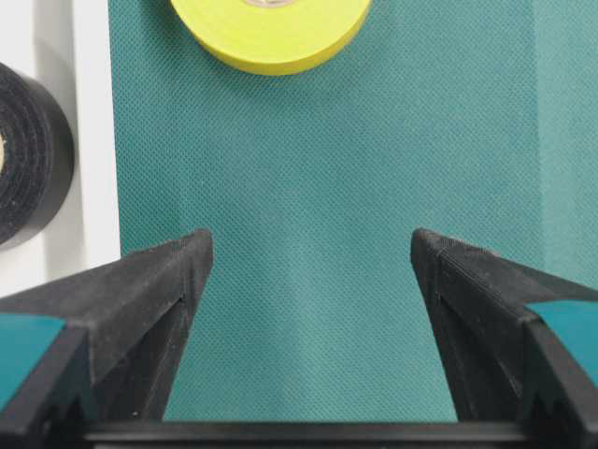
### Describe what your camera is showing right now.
A green textured cloth covers most of the view, with part of a yellow roll at the top edge and a black roll on a white surface at the left. My two dark gripper fingers, which have teal patches, reach in from the bottom corners. Nothing is held between them.

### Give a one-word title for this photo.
Tape

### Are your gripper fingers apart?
Yes, they are open.

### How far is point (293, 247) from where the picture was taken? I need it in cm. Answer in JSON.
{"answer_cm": 22}

